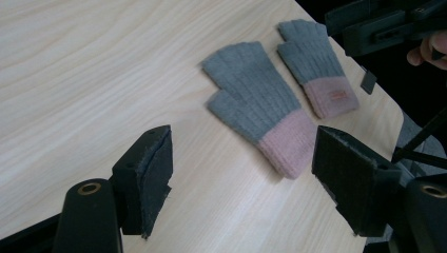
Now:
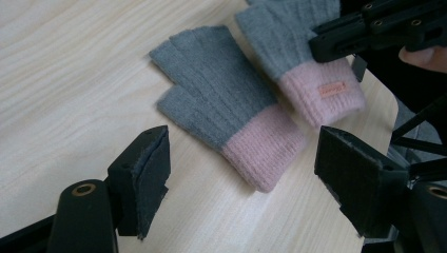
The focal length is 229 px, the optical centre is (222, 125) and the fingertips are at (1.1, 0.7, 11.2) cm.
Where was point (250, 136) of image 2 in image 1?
[280, 133]
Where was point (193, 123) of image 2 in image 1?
[236, 121]
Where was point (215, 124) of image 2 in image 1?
[253, 123]
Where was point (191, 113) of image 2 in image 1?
[234, 112]
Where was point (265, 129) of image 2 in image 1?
[292, 128]
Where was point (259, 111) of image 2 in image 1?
[287, 114]
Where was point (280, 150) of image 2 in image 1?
[304, 146]
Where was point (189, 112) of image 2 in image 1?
[232, 111]
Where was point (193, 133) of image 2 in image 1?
[235, 128]
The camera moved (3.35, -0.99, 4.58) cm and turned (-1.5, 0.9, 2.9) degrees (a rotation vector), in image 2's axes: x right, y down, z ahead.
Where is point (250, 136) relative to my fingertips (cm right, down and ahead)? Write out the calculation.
Same point in image 1: (280, 133)
Lens distortion: small
Corrected for the turn = (280, 133) rotated by (1.5, -0.9, -2.9) degrees = (276, 124)
Parallax in x = 276 - 250 = 26 px
Pixels from centre = 276 - 222 = 54 px
Depth = (focal length · move right - pixels from centre · move ahead) / parallax = (229 · 3.35 - 54 · 4.58) / 26 = (767.15 - 247.32) / 26 = 519.83 / 26 = 20.0 cm
Right of the camera = (x - centre x) · depth / focal length = (250 - 222) · 20.0 / 229 = 2.4 cm
Down from the camera = (y - centre y) · depth / focal length = (136 - 125) · 20.0 / 229 = 1.0 cm
From the fingertips = (right, down, depth) - fingertips = (2.4, 1.0, 20.0) - (1.1, 0.7, 11.2) = (1.3, 0.3, 8.8) cm
Between the fingers? no
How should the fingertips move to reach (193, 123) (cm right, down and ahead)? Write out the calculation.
Same point in image 1: (236, 121)
Lens distortion: small
Corrected for the turn = (236, 121) rotated by (1.5, -0.9, -2.9) degrees = (232, 114)
Parallax in x = 232 - 193 = 39 px
Pixels from centre = 232 - 222 = 10 px
Depth = (focal length · move right - pixels from centre · move ahead) / parallax = (229 · 3.35 - 10 · 4.58) / 39 = (767.15 - 45.8) / 39 = 721.35 / 39 = 18.5 cm
Right of the camera = (x - centre x) · depth / focal length = (193 - 222) · 18.5 / 229 = -2.3 cm
Down from the camera = (y - centre y) · depth / focal length = (123 - 125) · 18.5 / 229 = -0.2 cm
From the fingertips = (right, down, depth) - fingertips = (-2.3, -0.2, 18.5) - (1.1, 0.7, 11.2) = (-3.4, -0.9, 7.3) cm
Between the fingers? no
